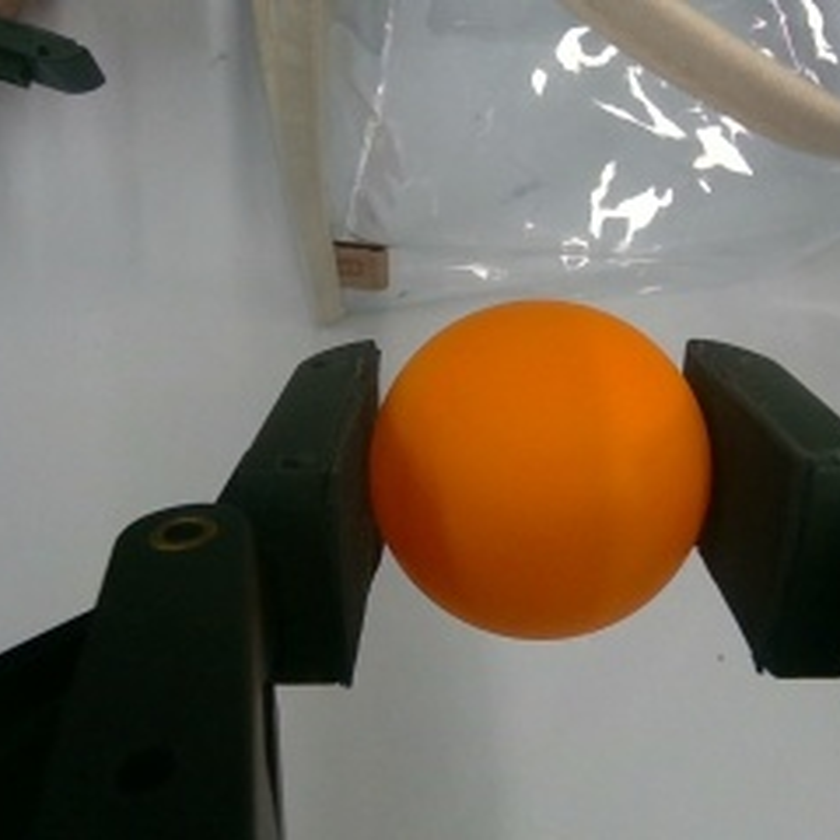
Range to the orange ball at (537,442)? about 8.7 cm
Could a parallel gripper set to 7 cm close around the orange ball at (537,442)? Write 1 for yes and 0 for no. 1
